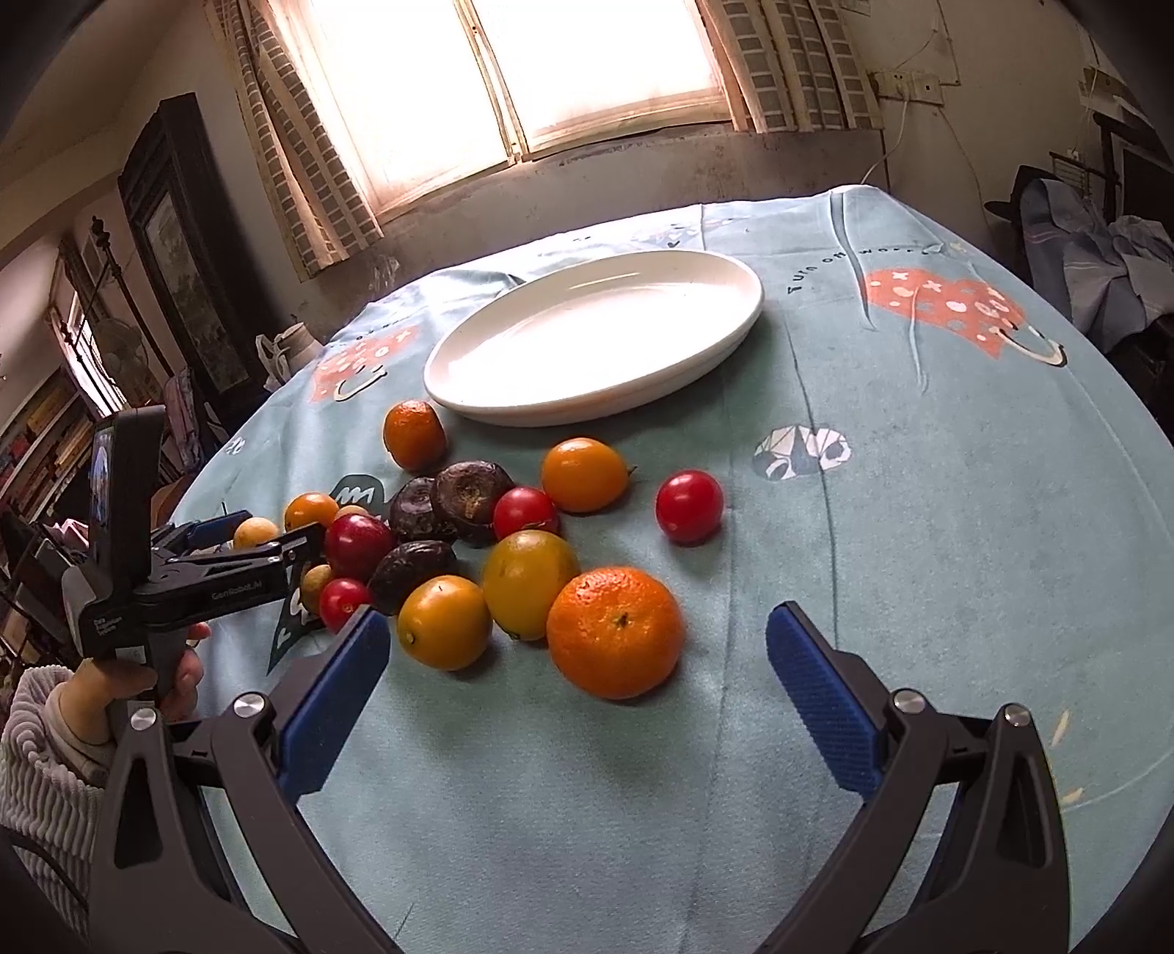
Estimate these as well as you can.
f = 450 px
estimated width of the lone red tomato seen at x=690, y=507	2.8 cm
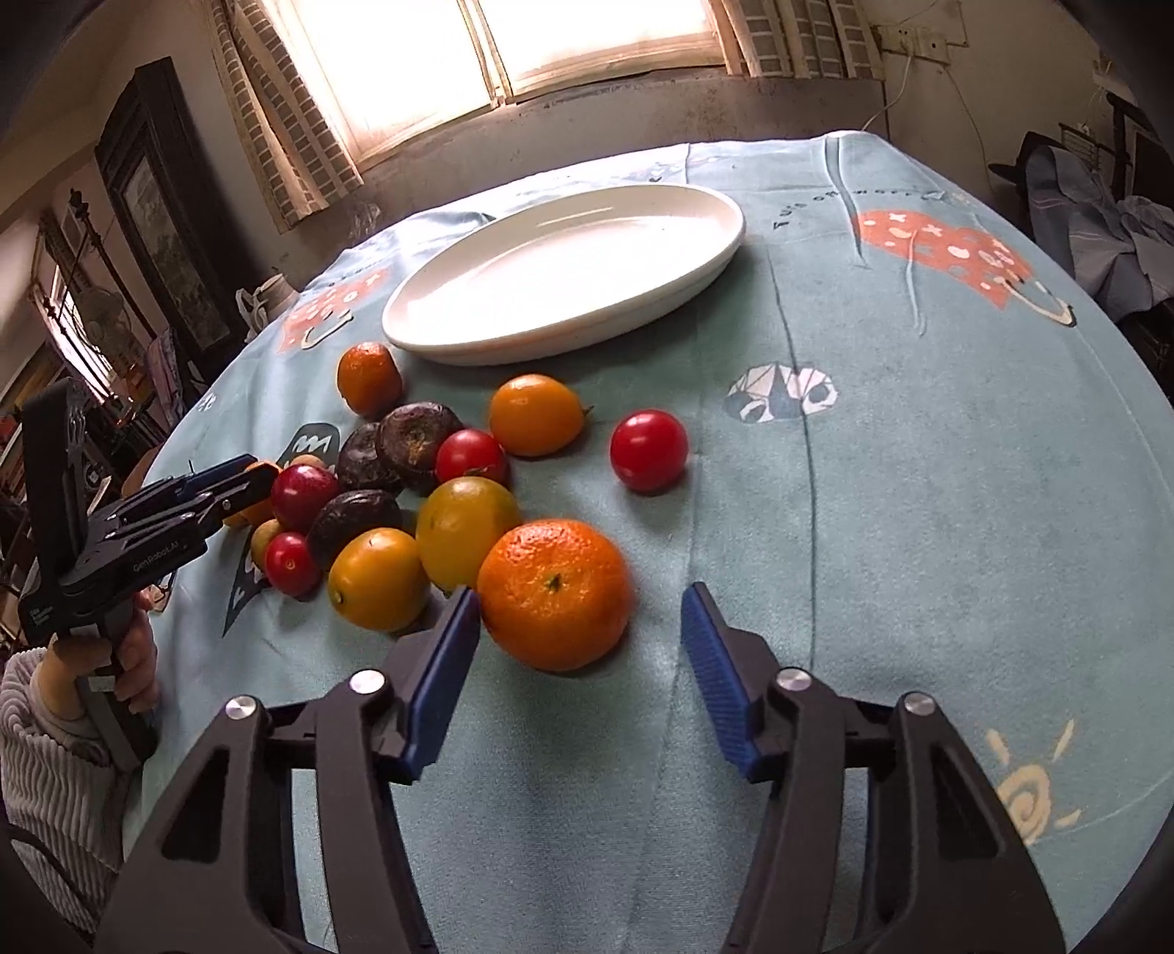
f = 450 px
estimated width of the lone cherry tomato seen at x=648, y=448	2.8 cm
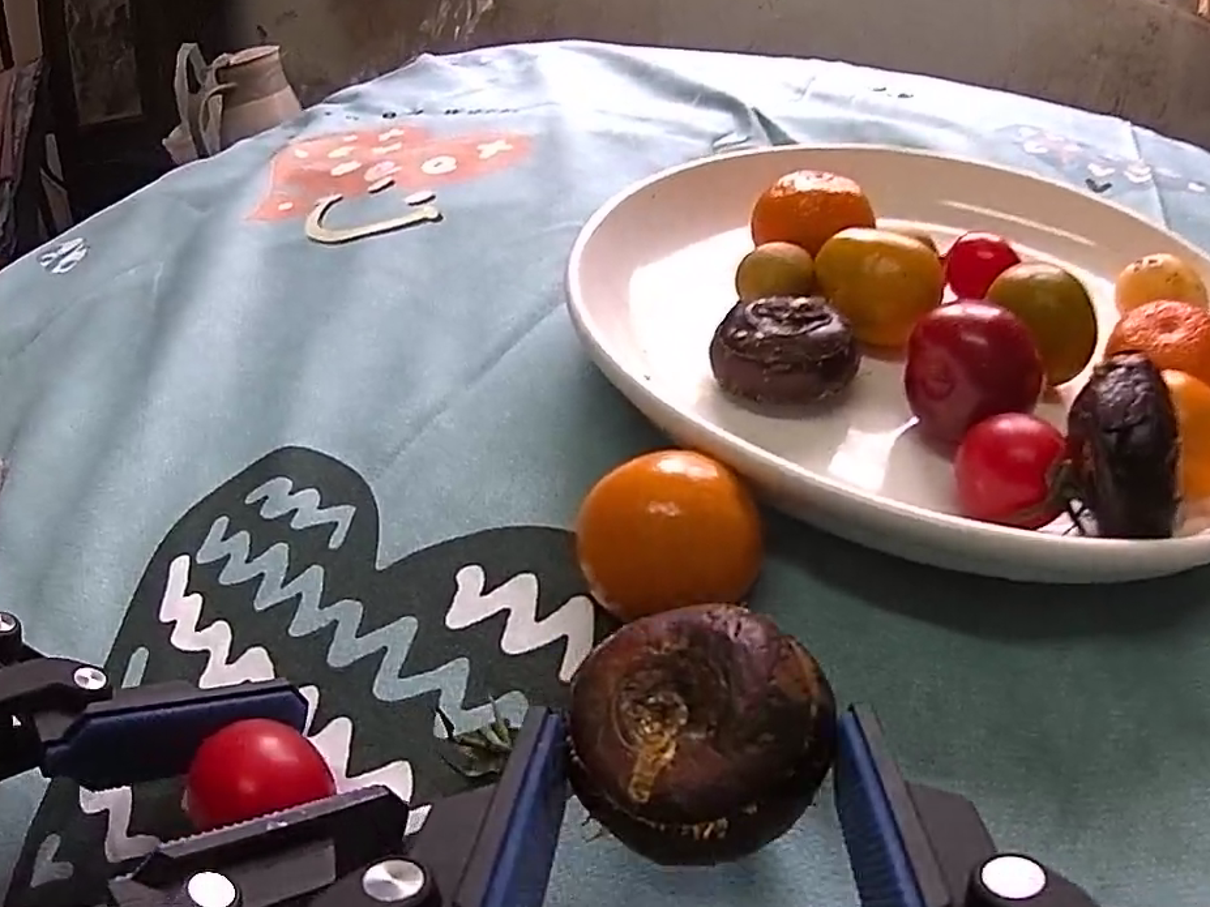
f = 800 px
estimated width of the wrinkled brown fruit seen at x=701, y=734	4.0 cm
